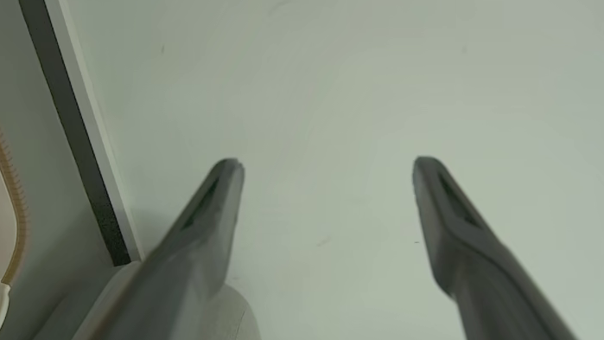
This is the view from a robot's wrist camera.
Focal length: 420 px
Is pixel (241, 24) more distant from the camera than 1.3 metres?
no
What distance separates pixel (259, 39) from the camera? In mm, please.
557 millimetres
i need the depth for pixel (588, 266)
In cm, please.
71.3 centimetres
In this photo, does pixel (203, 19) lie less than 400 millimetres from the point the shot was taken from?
no
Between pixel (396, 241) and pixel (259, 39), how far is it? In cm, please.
42.1 centimetres
